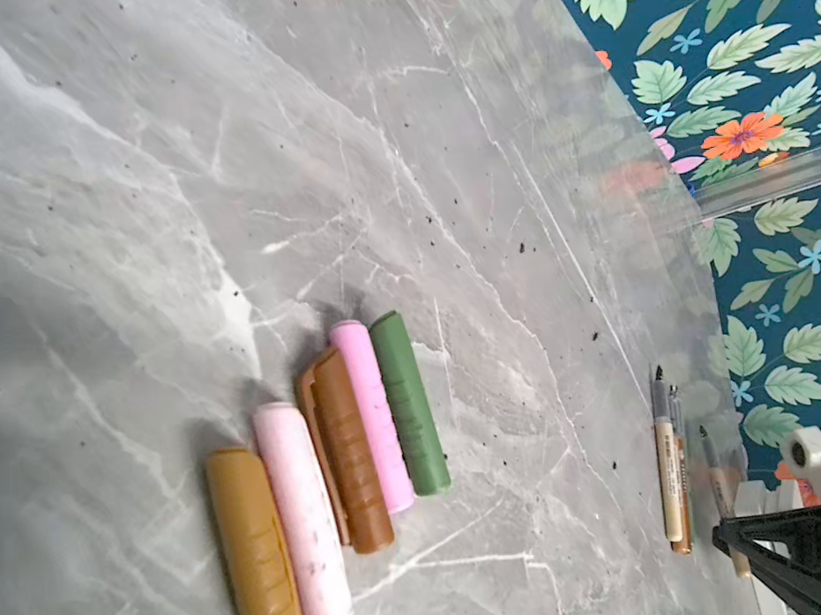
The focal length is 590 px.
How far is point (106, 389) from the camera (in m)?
0.13
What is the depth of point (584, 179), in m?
0.43
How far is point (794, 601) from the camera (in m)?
0.43
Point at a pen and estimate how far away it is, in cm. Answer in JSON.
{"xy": [661, 392], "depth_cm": 46.0}
